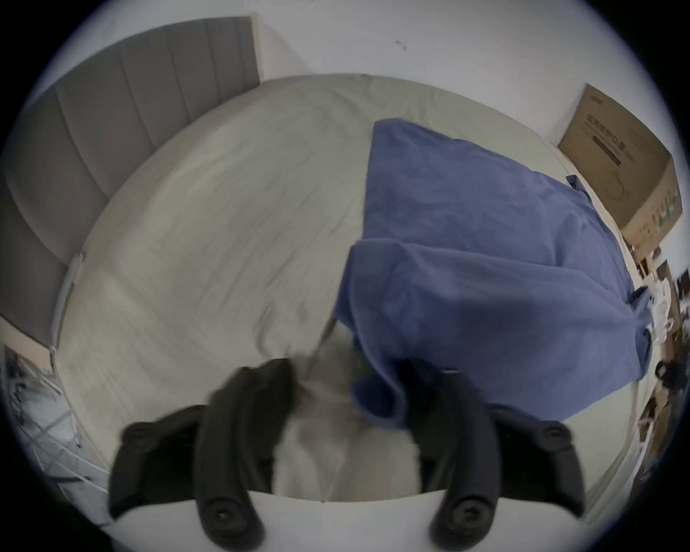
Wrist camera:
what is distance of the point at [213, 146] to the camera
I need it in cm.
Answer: 22.9
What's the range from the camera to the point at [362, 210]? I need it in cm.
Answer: 15.5
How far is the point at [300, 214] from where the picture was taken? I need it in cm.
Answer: 15.2
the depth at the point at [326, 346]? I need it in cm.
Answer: 10.7
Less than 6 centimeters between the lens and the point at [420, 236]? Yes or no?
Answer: No
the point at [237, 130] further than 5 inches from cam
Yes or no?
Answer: Yes
